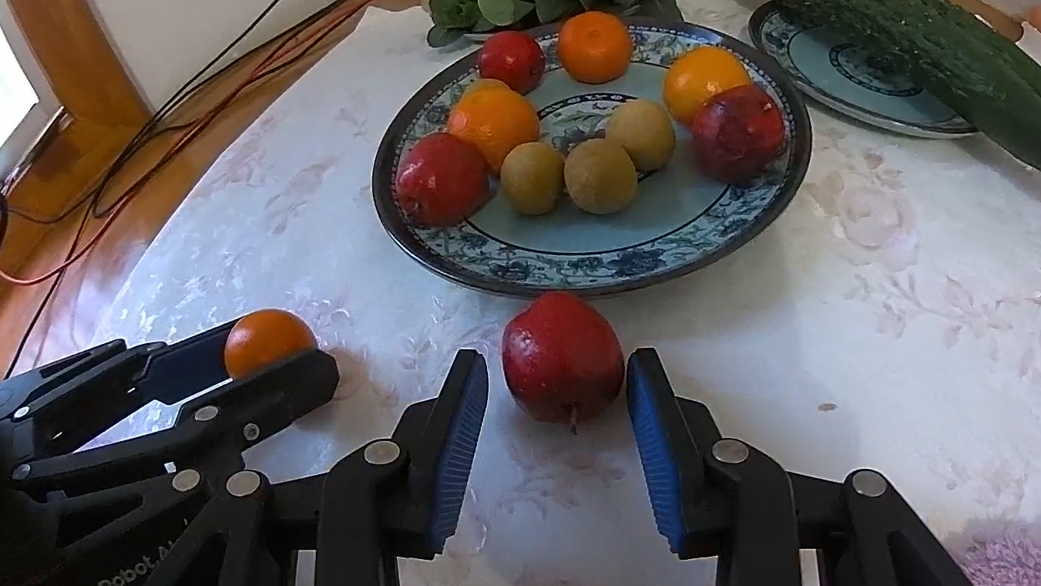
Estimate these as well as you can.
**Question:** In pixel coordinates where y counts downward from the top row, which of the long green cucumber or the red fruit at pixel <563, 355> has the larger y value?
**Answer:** The red fruit.

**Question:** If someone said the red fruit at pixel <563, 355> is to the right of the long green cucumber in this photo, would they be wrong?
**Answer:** Yes.

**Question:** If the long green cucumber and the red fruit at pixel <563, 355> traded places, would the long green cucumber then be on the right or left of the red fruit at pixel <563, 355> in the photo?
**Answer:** Left.

